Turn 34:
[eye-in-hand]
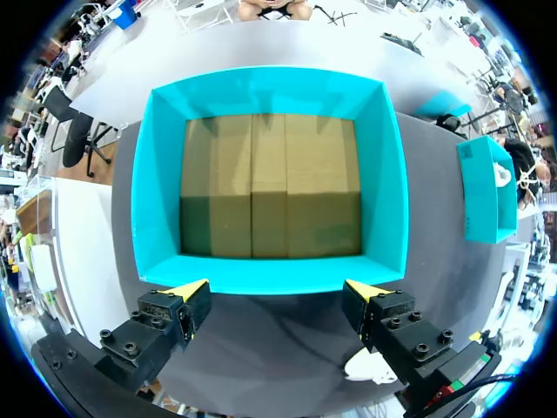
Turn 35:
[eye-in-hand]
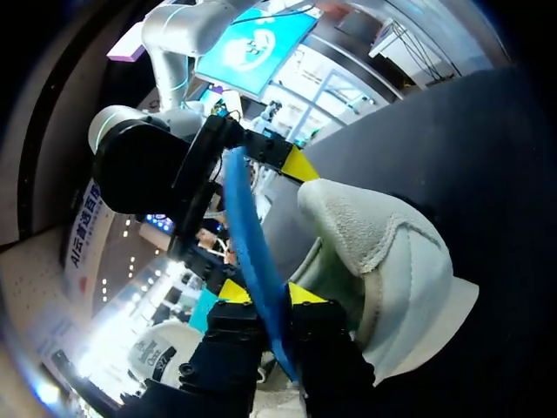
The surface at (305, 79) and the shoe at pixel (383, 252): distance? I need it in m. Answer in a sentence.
I'd say 3.98 metres.
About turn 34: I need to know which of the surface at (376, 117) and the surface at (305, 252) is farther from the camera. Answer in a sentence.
The farther one is the surface at (305, 252).
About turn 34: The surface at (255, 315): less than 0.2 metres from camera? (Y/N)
N.
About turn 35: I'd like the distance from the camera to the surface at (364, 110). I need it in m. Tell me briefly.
Maybe 2.20 metres.
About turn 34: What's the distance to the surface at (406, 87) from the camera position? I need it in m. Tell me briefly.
Somewhere near 0.68 metres.
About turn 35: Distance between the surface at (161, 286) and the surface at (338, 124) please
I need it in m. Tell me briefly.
Somewhere around 6.19 metres.
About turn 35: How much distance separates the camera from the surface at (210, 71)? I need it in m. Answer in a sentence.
Its depth is about 1.11 metres.
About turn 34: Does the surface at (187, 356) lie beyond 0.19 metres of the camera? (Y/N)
Y.
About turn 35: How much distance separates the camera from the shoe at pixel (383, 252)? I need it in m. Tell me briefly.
0.06 metres, roughly.
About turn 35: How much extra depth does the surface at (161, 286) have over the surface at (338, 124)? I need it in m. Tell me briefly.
3.33 metres, approximately.
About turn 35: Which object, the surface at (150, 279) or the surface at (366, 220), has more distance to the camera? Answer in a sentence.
The surface at (150, 279) lies farther out.
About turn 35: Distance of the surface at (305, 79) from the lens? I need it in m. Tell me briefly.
Looks like 2.95 metres.
